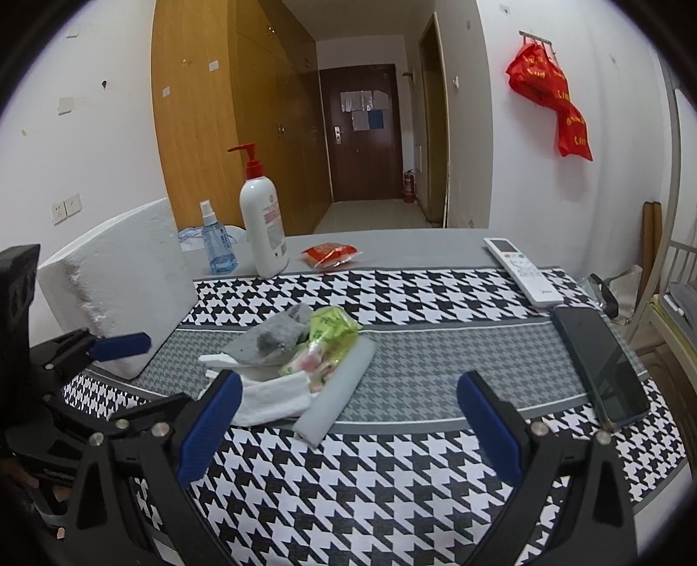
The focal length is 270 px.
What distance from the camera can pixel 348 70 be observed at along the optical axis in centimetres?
262.1

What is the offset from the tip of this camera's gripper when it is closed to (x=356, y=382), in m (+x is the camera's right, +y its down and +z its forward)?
(0.005, 0.032, 0.077)

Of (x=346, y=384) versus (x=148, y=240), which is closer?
(x=346, y=384)

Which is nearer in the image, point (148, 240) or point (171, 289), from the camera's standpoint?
point (148, 240)

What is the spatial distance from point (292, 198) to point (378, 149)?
190.0 cm

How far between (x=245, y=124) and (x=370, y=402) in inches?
61.07

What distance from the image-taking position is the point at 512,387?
18.4cm

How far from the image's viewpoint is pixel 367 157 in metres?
3.323

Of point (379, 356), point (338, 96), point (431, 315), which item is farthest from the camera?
point (338, 96)

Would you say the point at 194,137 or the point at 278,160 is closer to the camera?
the point at 194,137

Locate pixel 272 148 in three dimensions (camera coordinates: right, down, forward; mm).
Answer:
(-523, -1010, 1573)

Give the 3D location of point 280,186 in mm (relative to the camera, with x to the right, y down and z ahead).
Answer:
(-497, -795, 1777)

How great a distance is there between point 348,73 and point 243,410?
3939mm

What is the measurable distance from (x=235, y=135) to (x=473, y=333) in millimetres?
1429

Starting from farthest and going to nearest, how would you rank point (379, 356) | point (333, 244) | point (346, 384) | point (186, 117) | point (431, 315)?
point (186, 117) → point (333, 244) → point (431, 315) → point (379, 356) → point (346, 384)

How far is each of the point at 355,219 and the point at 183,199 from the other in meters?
1.965

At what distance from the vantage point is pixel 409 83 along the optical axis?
8.492ft

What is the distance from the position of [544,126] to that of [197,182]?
187.4 centimetres

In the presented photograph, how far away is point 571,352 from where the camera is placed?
192mm

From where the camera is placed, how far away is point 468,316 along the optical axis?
0.876 ft

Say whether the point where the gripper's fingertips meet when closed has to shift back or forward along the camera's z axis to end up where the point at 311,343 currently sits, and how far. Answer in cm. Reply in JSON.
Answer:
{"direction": "forward", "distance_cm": 6.9}

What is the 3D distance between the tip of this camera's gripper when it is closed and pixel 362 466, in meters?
0.079

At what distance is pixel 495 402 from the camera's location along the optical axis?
79mm

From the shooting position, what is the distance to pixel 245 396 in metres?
0.178

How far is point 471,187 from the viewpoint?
1333mm

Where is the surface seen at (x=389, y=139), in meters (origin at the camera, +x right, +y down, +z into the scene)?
(0.550, -2.125, 3.146)

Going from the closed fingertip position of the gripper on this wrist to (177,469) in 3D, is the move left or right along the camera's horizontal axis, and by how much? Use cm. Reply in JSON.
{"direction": "left", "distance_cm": 5.0}
